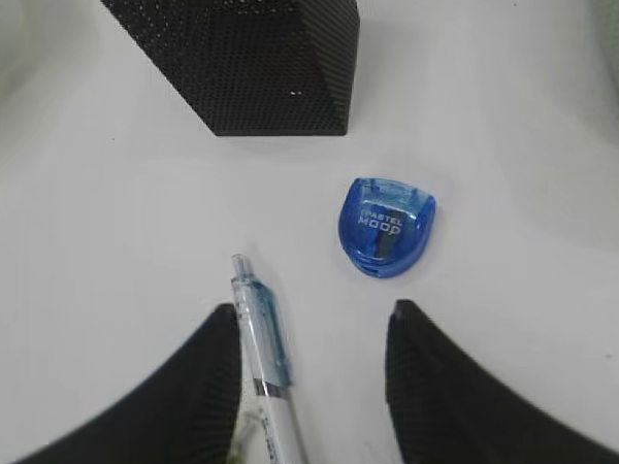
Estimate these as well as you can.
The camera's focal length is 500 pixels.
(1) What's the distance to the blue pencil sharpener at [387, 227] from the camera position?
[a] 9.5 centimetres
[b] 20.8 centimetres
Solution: [b]
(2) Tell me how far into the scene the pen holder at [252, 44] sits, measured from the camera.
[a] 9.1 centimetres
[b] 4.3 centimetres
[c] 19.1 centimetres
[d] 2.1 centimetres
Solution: [c]
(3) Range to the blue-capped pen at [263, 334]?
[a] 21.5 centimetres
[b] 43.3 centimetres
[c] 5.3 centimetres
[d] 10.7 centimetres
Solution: [a]
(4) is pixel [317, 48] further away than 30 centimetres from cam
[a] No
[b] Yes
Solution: [a]
